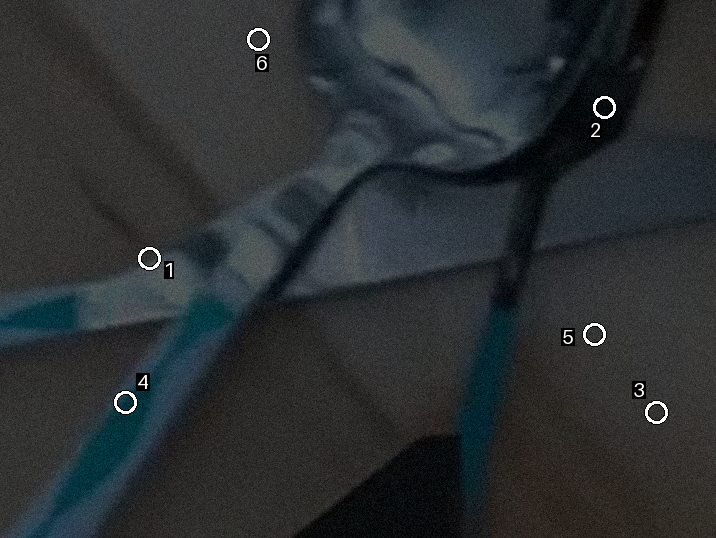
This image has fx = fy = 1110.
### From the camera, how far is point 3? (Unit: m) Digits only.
0.145

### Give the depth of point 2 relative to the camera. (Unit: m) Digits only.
0.148

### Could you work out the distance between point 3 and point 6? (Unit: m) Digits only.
0.075

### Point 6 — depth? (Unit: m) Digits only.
0.157

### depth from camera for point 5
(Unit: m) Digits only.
0.147

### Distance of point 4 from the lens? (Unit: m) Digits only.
0.144

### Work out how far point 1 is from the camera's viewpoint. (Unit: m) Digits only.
0.155

